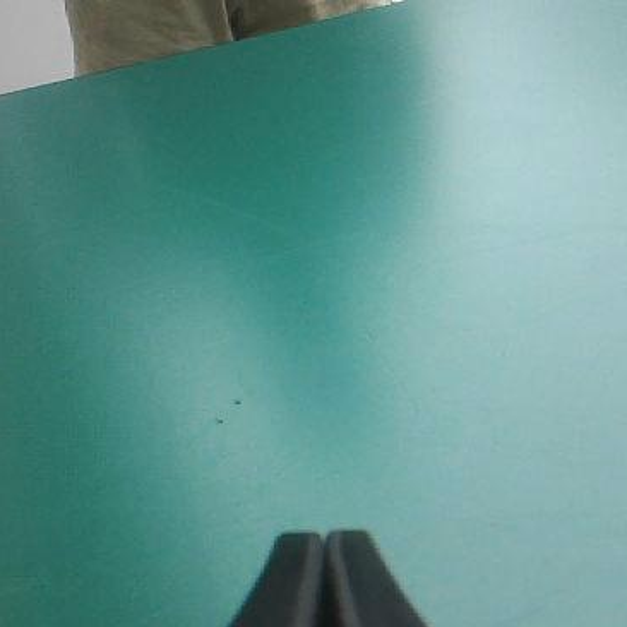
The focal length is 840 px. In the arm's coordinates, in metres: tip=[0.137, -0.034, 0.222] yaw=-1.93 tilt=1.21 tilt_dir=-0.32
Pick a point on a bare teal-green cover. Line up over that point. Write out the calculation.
Bare teal-green cover: pixel (120, 343)
Where the gripper would land: below the image
Offset right in the image ≈ -0.117 m
Offset up in the image ≈ 0.261 m
Image right, in the arm's axes = (cos(yaw), sin(yaw)) = (cos(-1.93), sin(-1.93)) = (-0.352, -0.936)
Image up, in the arm's axes = (-sin(yaw), cos(yaw)) = (0.936, -0.352)
Move = offset right × image right + offset up × image up = -0.117 × (-0.352, -0.936) + 0.261 × (0.936, -0.352) = (0.285, 0.018) m
Target = tip + move = (0.137, -0.034) + (0.285, 0.018) = (0.422, -0.016) m
Distance to move = √(0.285² + 0.018²) = 0.286 m
Lined up already (within 0.02 m)? 0.286 ≥ 0.02, so no
